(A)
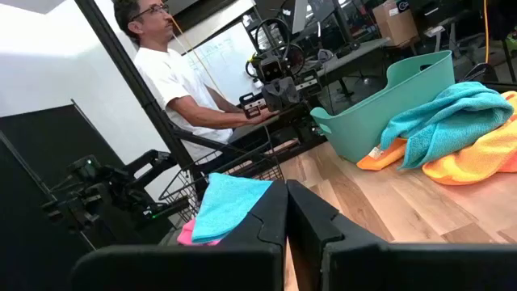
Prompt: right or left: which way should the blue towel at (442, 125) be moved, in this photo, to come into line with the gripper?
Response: left

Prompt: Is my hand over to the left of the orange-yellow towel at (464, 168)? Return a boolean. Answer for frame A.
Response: True

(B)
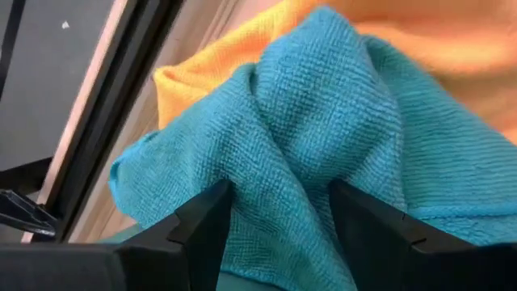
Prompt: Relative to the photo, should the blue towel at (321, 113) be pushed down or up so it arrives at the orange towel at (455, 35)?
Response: up

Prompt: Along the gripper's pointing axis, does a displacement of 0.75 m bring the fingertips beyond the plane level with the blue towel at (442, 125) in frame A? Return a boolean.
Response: True

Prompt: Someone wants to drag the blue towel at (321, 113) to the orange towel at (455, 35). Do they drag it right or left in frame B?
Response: right

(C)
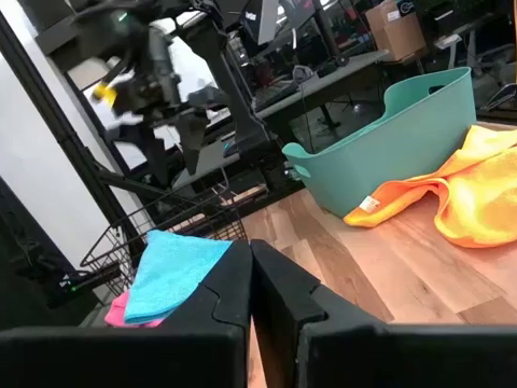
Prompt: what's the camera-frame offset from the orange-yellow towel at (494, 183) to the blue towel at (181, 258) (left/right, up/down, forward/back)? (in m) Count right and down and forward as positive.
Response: -0.373, 0.104, 0.106

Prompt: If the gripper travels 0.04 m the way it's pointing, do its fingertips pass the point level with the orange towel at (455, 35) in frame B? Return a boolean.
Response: True

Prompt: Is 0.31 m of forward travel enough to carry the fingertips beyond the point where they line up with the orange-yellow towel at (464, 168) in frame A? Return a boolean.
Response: True

